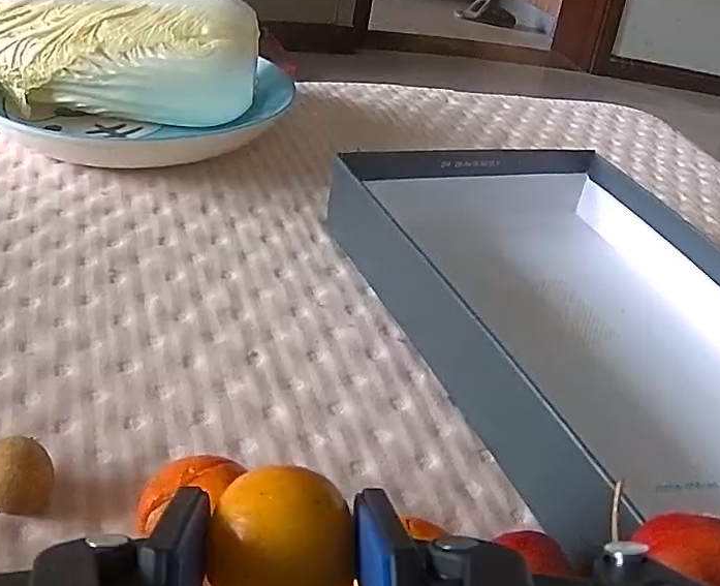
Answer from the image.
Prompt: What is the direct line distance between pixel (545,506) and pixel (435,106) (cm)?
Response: I'd say 39.9cm.

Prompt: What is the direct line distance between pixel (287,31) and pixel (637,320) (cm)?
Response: I'd say 199.6cm.

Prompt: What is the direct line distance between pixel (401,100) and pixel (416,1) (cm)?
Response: I'd say 274.8cm.

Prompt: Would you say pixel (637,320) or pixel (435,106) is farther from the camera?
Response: Pixel (435,106) is farther.

